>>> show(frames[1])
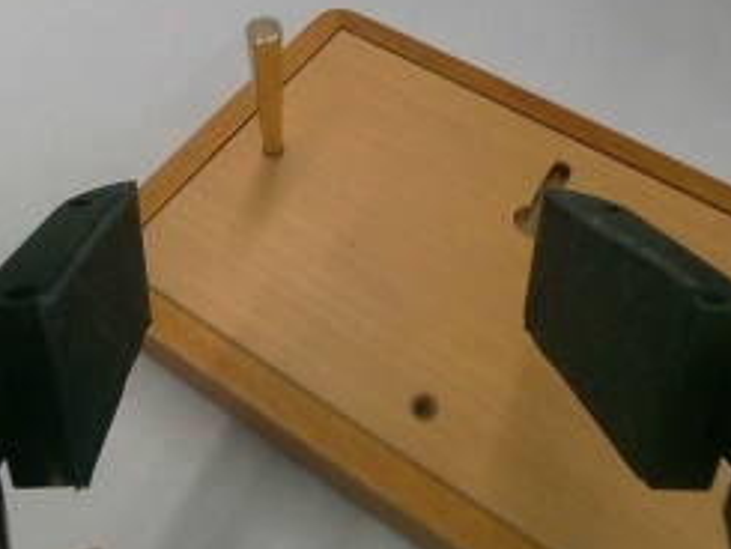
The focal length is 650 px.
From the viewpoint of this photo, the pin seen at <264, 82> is 15cm away.
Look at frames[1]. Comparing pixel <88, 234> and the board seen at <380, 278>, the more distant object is the board seen at <380, 278>.
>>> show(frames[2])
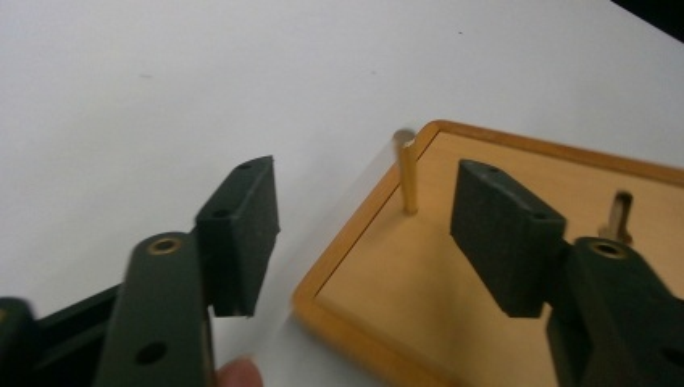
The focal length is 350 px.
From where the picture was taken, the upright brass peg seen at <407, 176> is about 14cm away.
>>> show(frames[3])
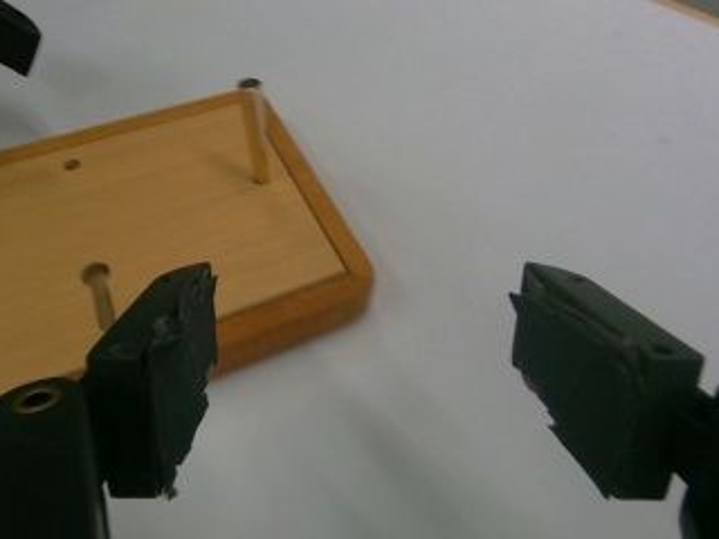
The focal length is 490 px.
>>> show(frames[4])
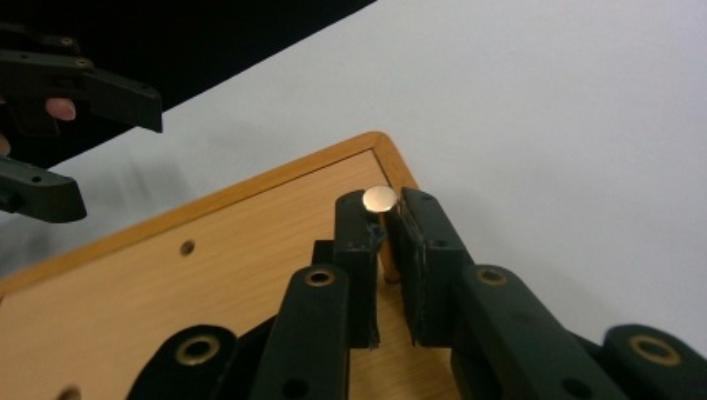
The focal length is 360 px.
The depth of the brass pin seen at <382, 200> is 9cm.
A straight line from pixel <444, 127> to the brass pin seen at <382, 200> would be 15cm long.
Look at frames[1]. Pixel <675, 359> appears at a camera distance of 8cm.
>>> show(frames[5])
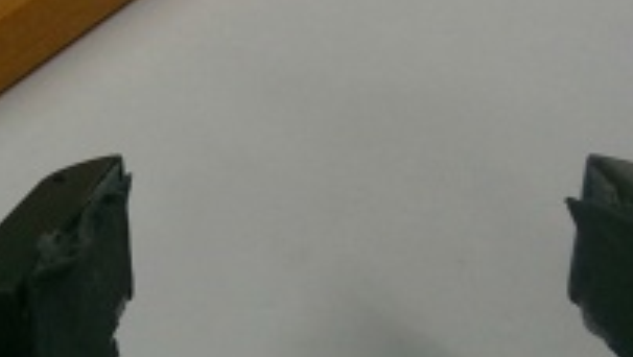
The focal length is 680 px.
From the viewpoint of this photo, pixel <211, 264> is 15cm away.
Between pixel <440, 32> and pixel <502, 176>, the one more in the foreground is pixel <502, 176>.
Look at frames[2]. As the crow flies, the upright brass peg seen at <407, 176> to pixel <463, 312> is 6cm.
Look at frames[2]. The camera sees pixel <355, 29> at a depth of 23cm.
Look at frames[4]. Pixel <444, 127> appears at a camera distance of 22cm.
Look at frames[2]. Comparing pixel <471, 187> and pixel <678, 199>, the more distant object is pixel <678, 199>.
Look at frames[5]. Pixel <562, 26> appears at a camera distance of 19cm.
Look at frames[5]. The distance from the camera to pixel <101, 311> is 8cm.
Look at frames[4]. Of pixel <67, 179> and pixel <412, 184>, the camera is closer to pixel <412, 184>.
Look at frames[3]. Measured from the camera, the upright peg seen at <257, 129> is 19cm away.
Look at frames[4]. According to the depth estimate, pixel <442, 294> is 7cm from the camera.
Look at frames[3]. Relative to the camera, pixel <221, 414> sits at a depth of 15cm.
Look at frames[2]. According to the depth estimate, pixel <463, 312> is 11cm from the camera.
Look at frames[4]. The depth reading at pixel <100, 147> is 32cm.
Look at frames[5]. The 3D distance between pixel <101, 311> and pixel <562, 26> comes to 16cm.
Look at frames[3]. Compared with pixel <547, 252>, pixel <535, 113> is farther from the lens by 5cm.
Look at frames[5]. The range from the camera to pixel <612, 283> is 9cm.
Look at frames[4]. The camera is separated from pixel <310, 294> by 6cm.
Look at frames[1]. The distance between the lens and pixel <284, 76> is 18cm.
